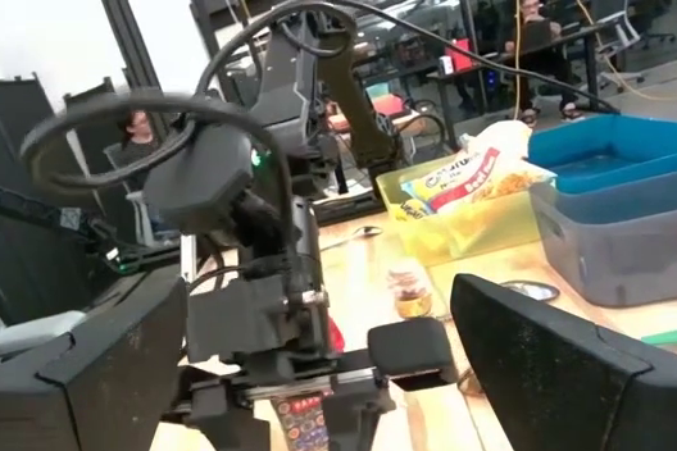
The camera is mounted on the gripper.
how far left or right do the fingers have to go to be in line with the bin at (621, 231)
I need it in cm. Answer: 25.2 cm to the right
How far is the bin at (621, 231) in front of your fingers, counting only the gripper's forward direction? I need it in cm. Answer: 21.1 cm
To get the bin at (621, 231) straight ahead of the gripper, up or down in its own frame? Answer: down
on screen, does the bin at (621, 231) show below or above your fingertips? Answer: above
